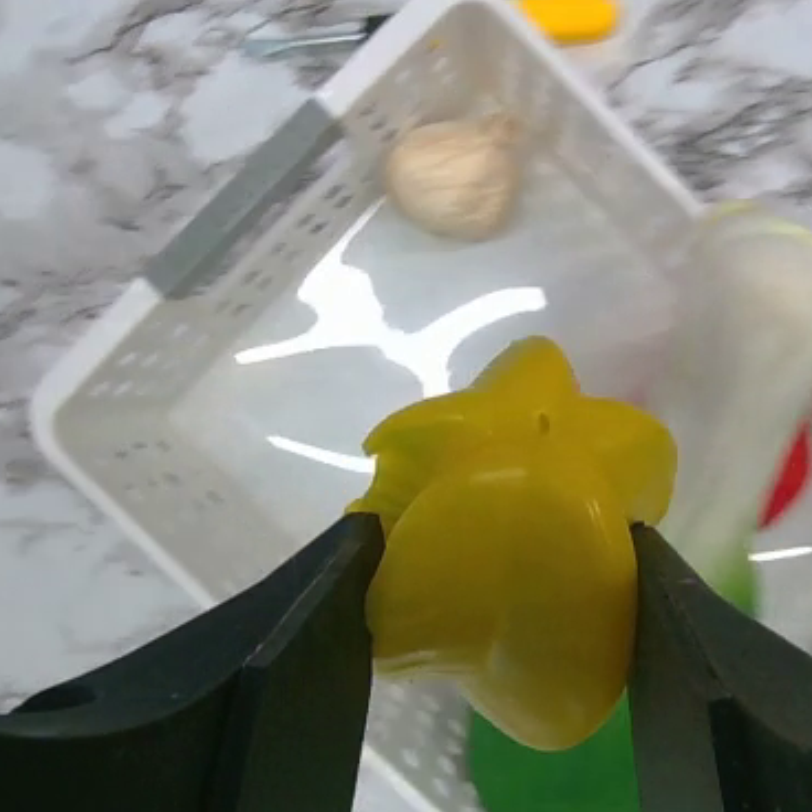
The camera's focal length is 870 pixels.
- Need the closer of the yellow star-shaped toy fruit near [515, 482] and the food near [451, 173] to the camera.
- The yellow star-shaped toy fruit.
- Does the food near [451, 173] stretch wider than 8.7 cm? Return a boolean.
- False
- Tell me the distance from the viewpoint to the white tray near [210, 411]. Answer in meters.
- Approximately 0.358 m.
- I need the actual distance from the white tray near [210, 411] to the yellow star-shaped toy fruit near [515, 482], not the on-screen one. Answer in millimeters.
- Approximately 281 mm.
